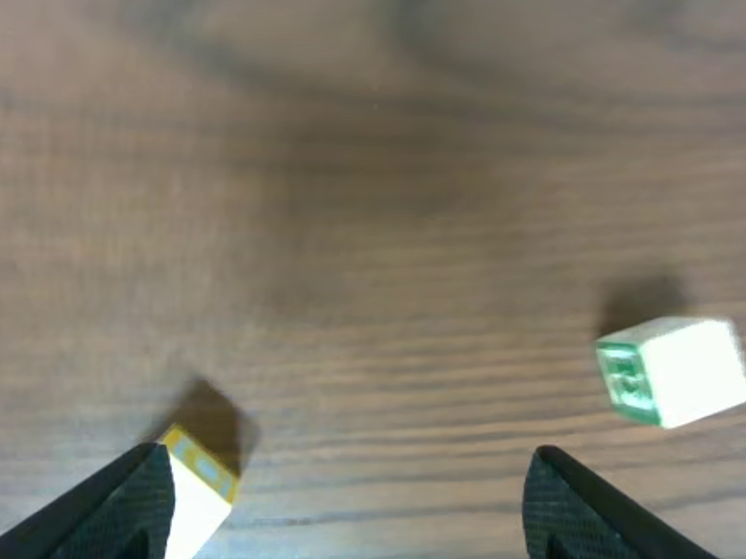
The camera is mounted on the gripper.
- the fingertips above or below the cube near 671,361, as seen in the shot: below
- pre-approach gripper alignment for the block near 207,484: left: 2 in / down: 2 in
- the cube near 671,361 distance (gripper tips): 6 in
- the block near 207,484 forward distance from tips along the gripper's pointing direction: 2 in
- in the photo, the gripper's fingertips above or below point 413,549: above
